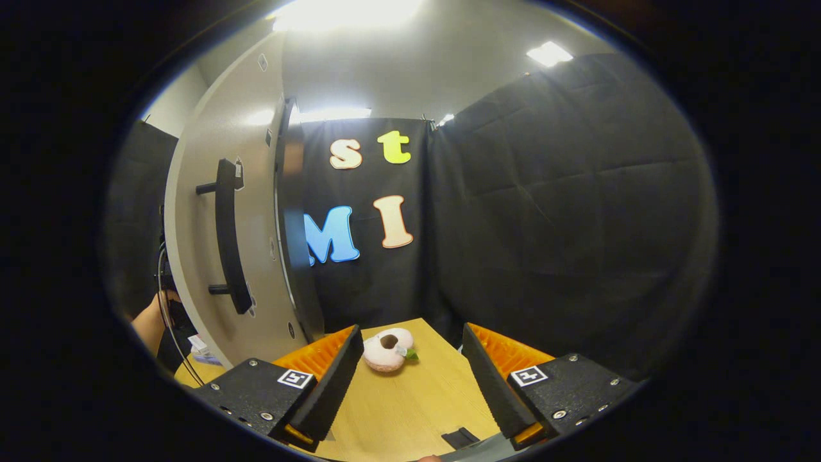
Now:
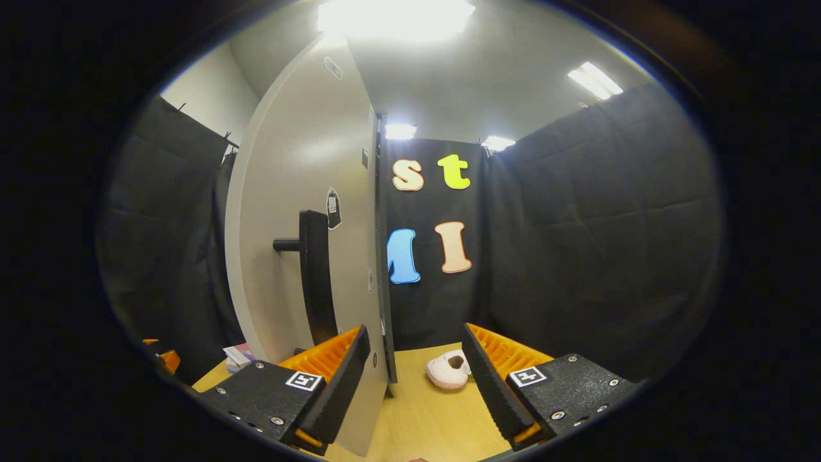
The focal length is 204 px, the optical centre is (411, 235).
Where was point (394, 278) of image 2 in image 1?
[333, 257]
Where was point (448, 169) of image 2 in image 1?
[387, 145]
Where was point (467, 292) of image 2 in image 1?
[412, 267]
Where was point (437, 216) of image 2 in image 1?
[376, 192]
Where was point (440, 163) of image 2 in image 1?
[380, 140]
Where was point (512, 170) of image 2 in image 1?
[453, 141]
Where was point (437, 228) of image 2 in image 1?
[376, 203]
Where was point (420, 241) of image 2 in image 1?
[358, 217]
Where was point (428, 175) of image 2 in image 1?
[366, 152]
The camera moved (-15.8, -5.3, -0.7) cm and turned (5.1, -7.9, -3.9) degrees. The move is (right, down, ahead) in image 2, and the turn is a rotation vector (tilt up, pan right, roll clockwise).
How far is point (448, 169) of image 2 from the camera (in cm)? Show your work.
In image 1: (387, 145)
Lens distortion: too large to triangulate
Depth ≈ 109.8 cm
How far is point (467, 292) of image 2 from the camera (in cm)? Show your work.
In image 1: (412, 267)
Lens distortion: too large to triangulate
Depth ≈ 94.6 cm
